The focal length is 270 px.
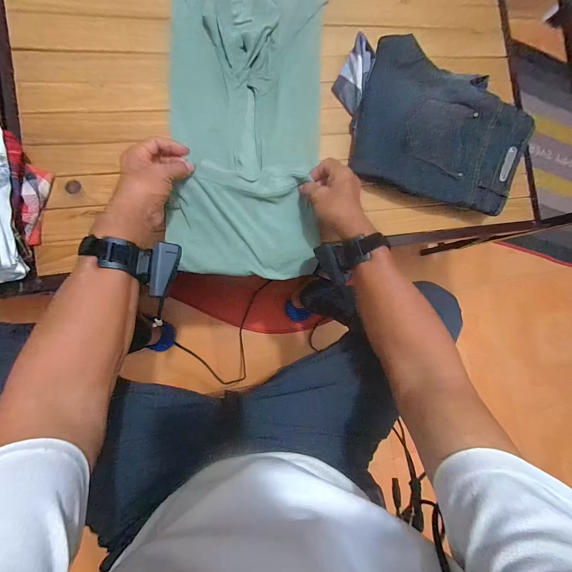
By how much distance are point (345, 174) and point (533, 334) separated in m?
1.089

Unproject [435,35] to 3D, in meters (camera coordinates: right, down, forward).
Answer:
(0.334, -0.561, 0.609)

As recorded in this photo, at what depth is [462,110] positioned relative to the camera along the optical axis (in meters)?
0.491

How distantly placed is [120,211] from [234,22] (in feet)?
1.320

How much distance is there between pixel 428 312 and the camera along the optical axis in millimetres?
336

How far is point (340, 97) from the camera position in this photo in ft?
1.661

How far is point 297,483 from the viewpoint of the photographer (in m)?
0.302

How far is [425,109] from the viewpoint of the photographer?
0.483 meters

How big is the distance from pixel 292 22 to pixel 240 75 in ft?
0.464

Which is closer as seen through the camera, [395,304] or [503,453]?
[503,453]

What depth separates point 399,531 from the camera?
0.248m

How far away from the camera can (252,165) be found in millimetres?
454

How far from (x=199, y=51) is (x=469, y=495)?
2.163 feet

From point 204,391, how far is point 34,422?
586 mm

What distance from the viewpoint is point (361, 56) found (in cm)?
47.3

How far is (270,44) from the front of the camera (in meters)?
0.470

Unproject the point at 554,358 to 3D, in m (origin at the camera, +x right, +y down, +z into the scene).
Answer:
(1.011, 0.273, 1.024)

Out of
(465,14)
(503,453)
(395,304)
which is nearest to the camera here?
(503,453)

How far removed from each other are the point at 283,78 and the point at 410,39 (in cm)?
23.6

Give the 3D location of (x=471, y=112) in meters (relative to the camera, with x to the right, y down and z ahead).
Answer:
(0.336, -0.315, 0.494)

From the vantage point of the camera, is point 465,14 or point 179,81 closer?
point 179,81

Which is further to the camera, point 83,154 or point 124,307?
point 83,154

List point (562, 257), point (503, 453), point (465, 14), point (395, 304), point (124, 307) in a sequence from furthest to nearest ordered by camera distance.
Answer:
point (562, 257), point (465, 14), point (395, 304), point (124, 307), point (503, 453)
